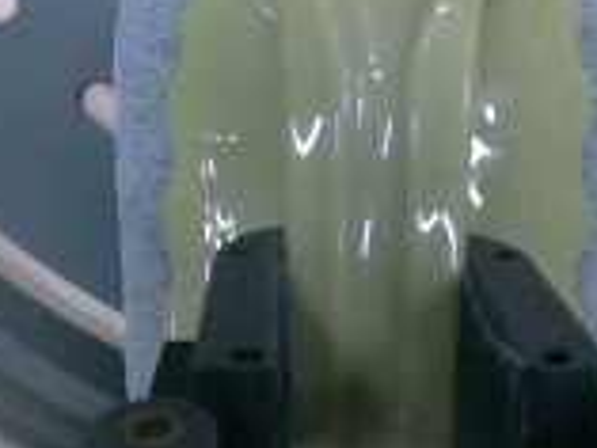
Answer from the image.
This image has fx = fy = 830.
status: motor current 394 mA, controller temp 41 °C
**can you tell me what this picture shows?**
a close-up of black gripper jaws around the shiny yellow-green handle of a scrubber with a blue-grey sponge edge, over a dark grey surface with slots in it.

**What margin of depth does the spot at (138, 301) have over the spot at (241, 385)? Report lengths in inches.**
2.3

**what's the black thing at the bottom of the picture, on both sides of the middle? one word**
gripper

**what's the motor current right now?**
394 mA

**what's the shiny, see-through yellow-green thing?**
a plastic scrubber handle

